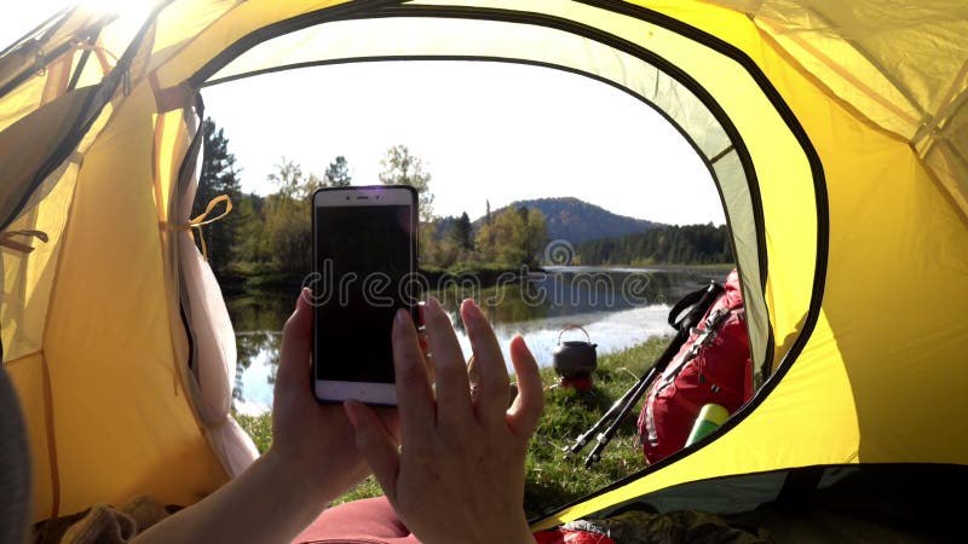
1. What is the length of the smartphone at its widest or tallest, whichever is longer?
14.8 cm
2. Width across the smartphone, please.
7.3 cm
